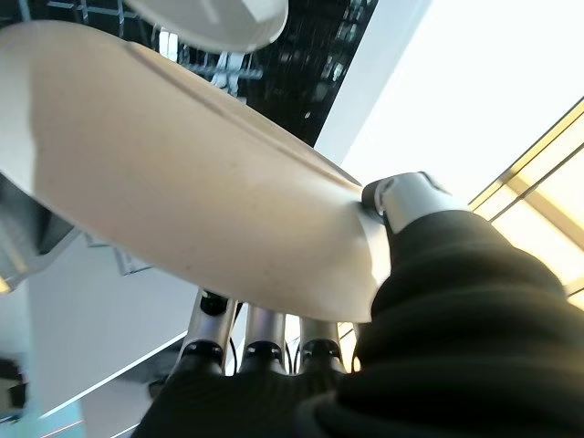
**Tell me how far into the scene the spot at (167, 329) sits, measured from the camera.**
56.7 centimetres

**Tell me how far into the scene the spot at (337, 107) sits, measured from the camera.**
22.4 centimetres

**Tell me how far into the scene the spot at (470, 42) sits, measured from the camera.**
22.6 centimetres

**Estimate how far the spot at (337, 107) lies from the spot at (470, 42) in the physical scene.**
11.9 centimetres

